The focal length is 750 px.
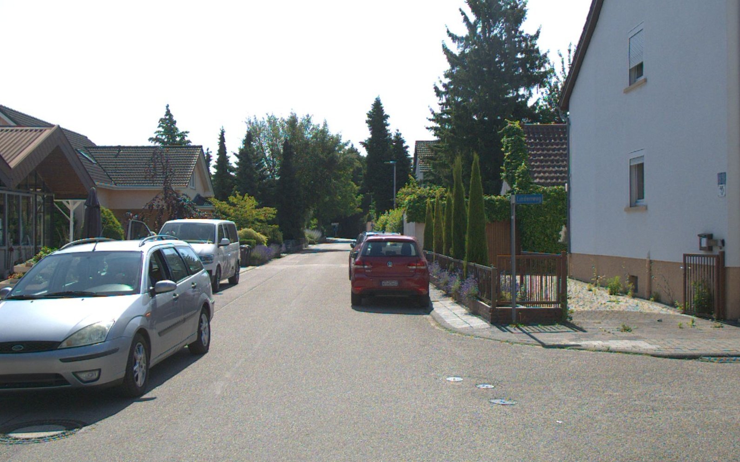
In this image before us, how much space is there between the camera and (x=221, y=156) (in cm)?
5875

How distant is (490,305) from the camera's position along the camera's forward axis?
13361 millimetres

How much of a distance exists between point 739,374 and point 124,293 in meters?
6.88

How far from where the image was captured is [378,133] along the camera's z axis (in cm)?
6796

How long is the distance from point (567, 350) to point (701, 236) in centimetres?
553

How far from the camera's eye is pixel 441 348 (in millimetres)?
10522

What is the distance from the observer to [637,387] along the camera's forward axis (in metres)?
7.79

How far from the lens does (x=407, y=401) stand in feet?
23.5

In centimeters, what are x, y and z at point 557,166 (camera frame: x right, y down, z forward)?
(708, -231, 2859)

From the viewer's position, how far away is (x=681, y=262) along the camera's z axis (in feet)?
49.8

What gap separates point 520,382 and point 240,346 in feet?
13.9

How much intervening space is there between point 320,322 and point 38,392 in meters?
6.22

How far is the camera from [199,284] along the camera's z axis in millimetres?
9607

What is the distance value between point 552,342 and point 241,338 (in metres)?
4.63

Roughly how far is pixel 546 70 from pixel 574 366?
46.9m

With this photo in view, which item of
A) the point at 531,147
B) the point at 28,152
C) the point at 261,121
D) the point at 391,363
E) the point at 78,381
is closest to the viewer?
the point at 78,381

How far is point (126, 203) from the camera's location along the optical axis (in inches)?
1683

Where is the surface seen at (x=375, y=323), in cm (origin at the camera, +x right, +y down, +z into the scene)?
(10, 155, 1312)

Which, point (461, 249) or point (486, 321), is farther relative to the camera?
point (461, 249)

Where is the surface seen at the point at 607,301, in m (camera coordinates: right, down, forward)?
(5.05, 1.43, 16.11)

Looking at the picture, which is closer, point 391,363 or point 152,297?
point 152,297

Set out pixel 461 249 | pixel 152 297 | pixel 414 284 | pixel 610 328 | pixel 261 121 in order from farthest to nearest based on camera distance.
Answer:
1. pixel 261 121
2. pixel 461 249
3. pixel 414 284
4. pixel 610 328
5. pixel 152 297

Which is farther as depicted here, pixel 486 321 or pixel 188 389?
pixel 486 321
